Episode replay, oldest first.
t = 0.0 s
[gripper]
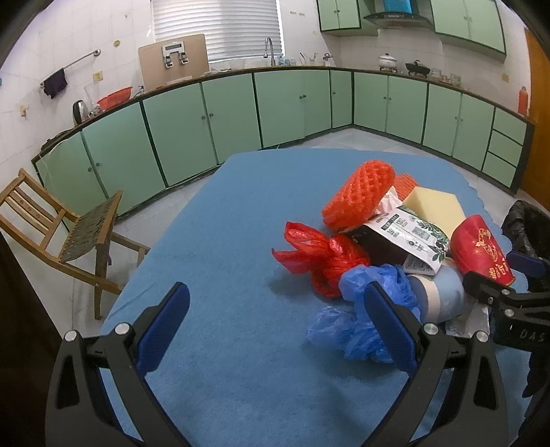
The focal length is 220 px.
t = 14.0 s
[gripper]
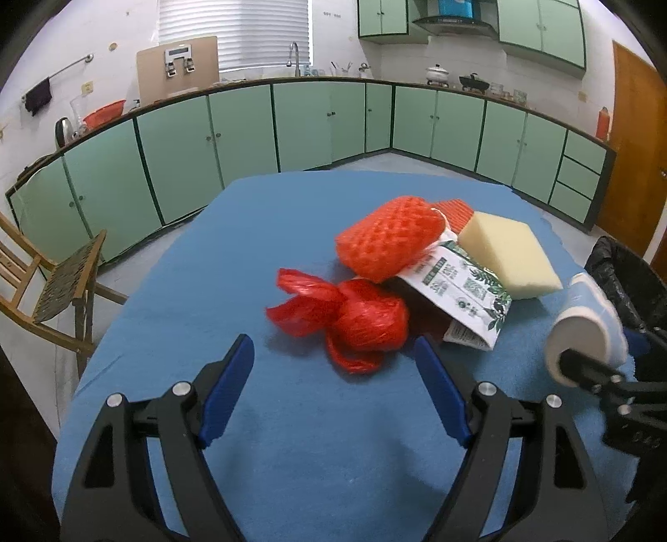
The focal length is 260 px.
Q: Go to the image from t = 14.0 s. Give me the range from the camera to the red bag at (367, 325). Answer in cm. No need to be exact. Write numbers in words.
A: Sixteen centimetres.
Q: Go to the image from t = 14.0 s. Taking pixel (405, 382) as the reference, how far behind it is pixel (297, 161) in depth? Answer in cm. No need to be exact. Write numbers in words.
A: One hundred fifty-nine centimetres.
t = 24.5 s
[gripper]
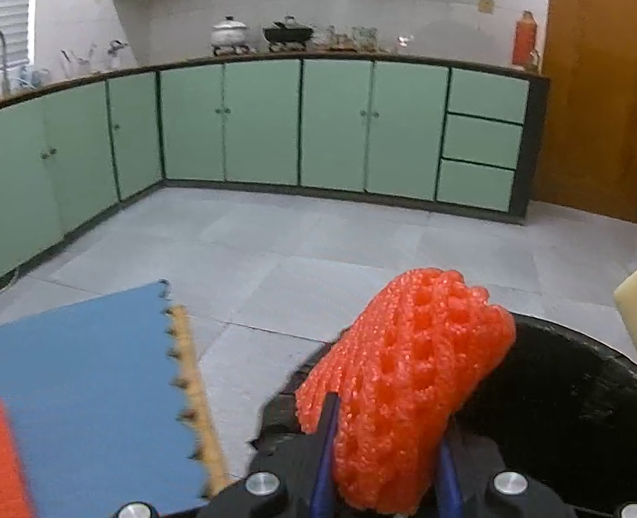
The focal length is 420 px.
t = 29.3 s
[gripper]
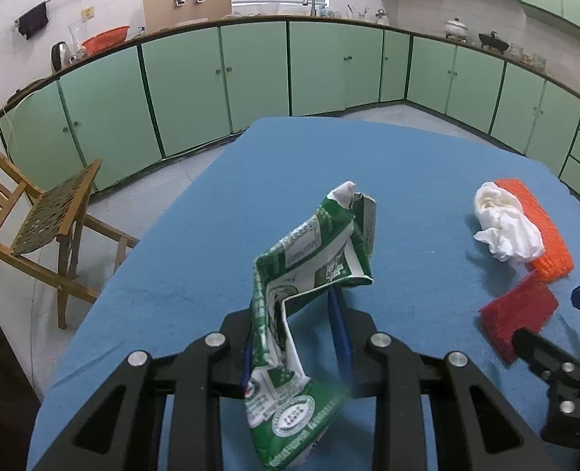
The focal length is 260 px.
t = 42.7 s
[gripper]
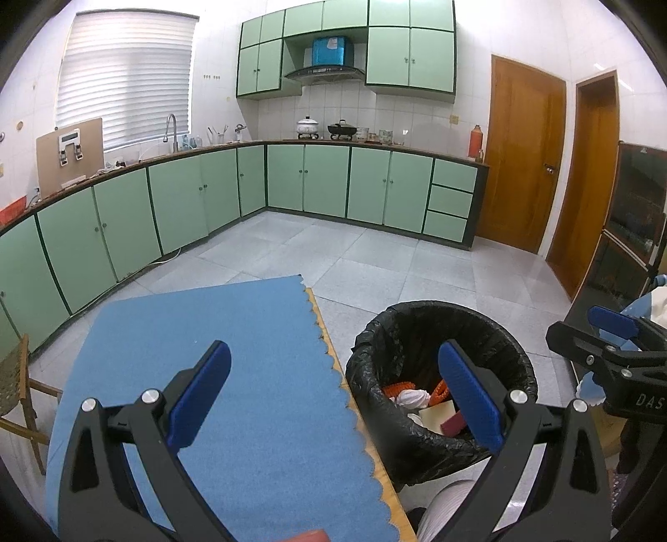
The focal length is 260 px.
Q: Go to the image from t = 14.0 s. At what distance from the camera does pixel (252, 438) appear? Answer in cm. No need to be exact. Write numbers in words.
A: Thirteen centimetres.
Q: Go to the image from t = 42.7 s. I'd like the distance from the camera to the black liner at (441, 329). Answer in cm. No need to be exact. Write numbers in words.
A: Fifty-three centimetres.
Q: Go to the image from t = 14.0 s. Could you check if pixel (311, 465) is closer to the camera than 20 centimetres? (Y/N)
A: Y.
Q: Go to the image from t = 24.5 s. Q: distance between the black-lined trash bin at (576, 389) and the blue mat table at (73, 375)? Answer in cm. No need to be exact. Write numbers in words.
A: Forty-six centimetres.
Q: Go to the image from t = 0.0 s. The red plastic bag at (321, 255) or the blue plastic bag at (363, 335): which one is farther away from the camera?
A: The red plastic bag.
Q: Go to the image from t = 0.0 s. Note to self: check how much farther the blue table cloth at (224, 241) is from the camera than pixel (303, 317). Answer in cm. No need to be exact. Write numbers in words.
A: Nine centimetres.
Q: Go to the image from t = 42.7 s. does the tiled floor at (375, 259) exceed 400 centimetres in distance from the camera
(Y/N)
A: N.
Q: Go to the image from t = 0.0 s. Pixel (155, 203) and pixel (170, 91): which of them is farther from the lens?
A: Pixel (155, 203).
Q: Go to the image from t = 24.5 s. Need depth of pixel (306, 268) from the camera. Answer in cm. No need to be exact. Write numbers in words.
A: One hundred fifty-eight centimetres.
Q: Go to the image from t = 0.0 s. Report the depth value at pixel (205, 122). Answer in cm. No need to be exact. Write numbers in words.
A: One hundred thirty-eight centimetres.
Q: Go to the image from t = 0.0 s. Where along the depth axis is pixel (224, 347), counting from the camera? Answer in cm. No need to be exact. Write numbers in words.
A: Seventeen centimetres.
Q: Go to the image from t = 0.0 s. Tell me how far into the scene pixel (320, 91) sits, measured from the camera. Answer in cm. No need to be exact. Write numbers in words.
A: One hundred eighty-five centimetres.
